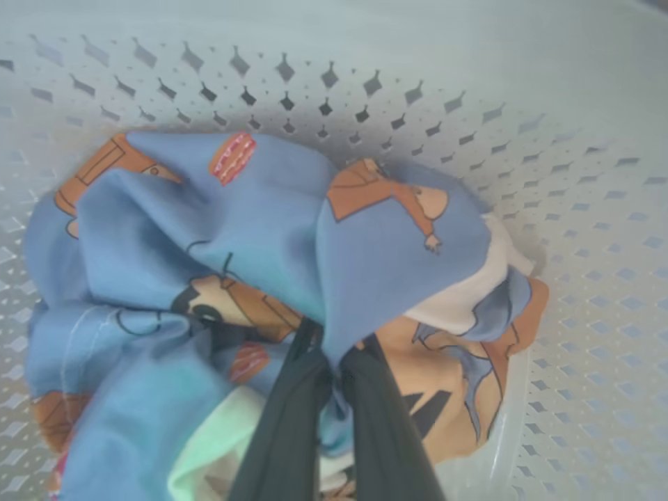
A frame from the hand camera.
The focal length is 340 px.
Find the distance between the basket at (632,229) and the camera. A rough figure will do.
From the lens, the basket at (632,229) is about 10 cm away.

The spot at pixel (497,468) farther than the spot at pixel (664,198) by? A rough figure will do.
The distance from the camera to the spot at pixel (497,468) exceeds that to the spot at pixel (664,198) by 8 cm.

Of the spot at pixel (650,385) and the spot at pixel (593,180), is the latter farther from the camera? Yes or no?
No

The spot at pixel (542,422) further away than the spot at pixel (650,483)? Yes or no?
Yes

